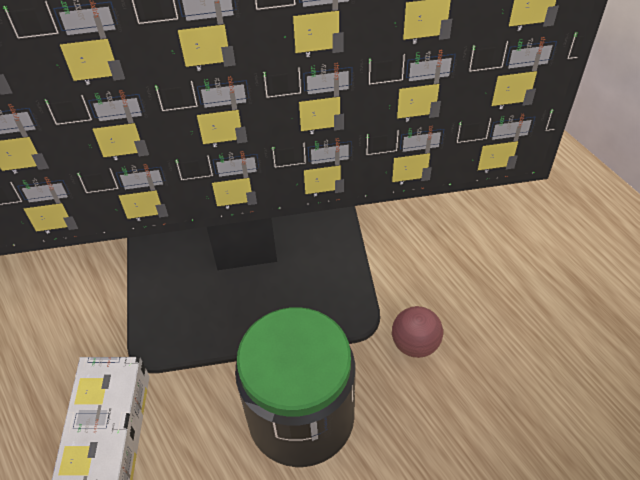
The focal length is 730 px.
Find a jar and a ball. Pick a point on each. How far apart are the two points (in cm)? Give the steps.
Jar: at (297, 386), depth: about 49.3 cm
Ball: at (417, 332), depth: about 59.2 cm
Gap in the image plane: about 9.7 cm
Depth gap = 59.2 - 49.3 = 9.9 cm
Total distance = sqrt(gap in the image plane^2 + depth gap^2) = sqrt(9.7^2 + 9.9^2) = 13.9 cm
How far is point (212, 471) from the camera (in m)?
0.57
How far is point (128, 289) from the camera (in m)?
0.66
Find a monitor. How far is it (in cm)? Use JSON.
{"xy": [266, 141], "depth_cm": 53.3}
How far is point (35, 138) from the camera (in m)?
0.50
